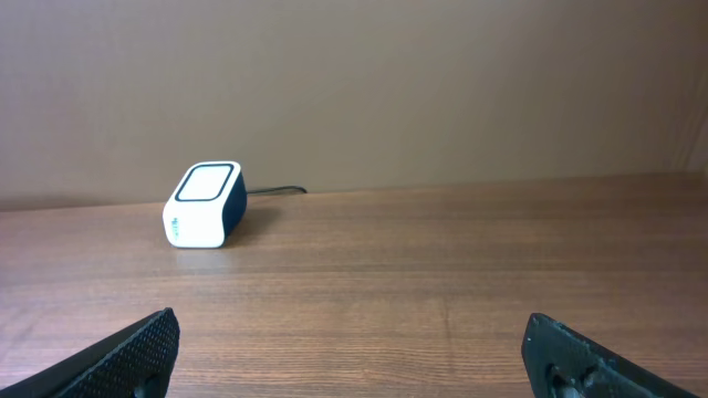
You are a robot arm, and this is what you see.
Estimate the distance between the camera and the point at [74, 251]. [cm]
Maybe 53.2 centimetres.
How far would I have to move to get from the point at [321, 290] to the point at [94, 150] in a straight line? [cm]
That's roughly 52.9 centimetres.
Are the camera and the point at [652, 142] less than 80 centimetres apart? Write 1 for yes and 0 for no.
1
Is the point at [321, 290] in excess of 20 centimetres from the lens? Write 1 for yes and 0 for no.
1
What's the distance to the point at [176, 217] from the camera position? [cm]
49.3 centimetres or so.
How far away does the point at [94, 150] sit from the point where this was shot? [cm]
The depth is 64.3 centimetres.
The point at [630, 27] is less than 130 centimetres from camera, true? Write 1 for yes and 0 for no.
1
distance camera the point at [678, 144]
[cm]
Looks like 57.6 centimetres.
